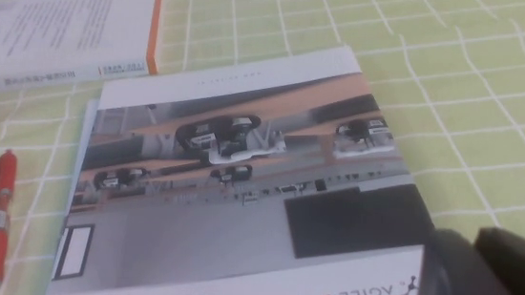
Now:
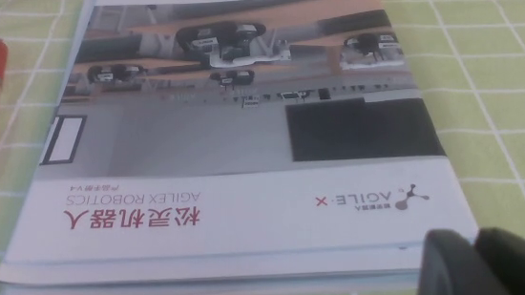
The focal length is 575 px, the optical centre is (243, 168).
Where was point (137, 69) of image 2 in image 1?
[141, 171]
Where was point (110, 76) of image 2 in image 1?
[115, 182]
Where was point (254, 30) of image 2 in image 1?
[249, 122]
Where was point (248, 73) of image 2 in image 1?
[246, 168]
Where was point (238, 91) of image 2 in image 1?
[237, 187]
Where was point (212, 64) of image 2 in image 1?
[211, 161]
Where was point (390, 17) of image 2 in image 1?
[378, 101]
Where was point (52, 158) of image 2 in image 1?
[63, 273]
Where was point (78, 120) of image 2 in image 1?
[87, 230]
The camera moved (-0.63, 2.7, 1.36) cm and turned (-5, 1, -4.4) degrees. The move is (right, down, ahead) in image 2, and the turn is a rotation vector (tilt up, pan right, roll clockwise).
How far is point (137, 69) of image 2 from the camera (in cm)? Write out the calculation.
Same point in image 1: (141, 171)
Lens distortion: small
With the camera's turn undone = (141, 171) rotated by (5, -1, 4.4) degrees = (132, 112)
Disparity in y = 112 - 69 = 43 px
Pixels from centre = 112 - 168 = -56 px
Depth = (focal length × move down - pixels from centre × move ahead) / disparity = (575 × 2.7 - (-56) × 1.36) / 43 = (1552.5 - (-76.16)) / 43 = 1628.66 / 43 = 37.9 cm
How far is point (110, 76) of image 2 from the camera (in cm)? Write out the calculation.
Same point in image 1: (115, 182)
Lens distortion: small
With the camera's turn undone = (115, 182) rotated by (5, -1, 4.4) degrees = (105, 121)
Disparity in y = 121 - 76 = 45 px
Pixels from centre = 121 - 168 = -47 px
Depth = (focal length × move down - pixels from centre × move ahead) / disparity = (575 × 2.7 - (-47) × 1.36) / 45 = (1552.5 - (-63.92)) / 45 = 1616.42 / 45 = 35.9 cm
